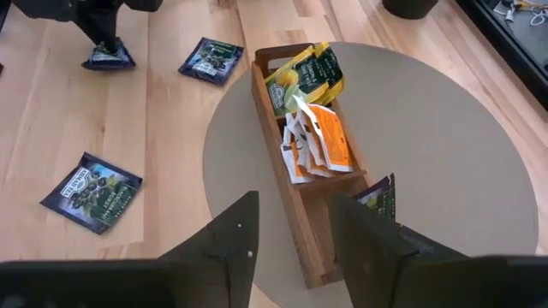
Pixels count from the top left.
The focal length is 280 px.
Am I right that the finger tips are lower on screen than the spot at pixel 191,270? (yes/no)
No.
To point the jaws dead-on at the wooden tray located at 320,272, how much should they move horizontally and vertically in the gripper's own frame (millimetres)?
It's 27 mm right and 103 mm down in the gripper's frame.
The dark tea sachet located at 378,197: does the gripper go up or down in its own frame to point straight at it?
Move the gripper down.
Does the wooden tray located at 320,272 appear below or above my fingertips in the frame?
The wooden tray located at 320,272 appears below the fingertips in the frame.
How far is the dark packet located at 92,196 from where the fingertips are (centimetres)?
Looks like 25.6 cm.
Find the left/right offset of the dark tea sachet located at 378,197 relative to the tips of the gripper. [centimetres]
Approximately 7.3 cm right.
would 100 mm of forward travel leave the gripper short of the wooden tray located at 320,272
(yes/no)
No.
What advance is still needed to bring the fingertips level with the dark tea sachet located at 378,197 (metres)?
Around 0.097 m forward.
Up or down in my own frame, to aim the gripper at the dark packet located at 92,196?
It's down in the gripper's frame.
